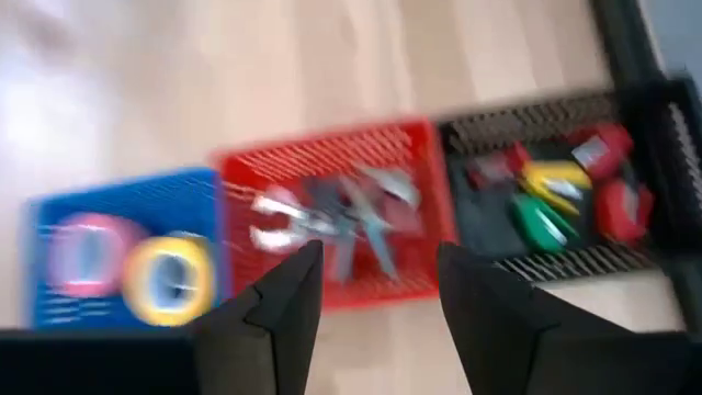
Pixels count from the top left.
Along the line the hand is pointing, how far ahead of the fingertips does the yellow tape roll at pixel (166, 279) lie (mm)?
116
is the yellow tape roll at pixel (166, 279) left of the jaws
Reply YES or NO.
YES
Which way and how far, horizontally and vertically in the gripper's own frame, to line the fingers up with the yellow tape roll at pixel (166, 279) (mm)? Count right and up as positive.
-138, -85
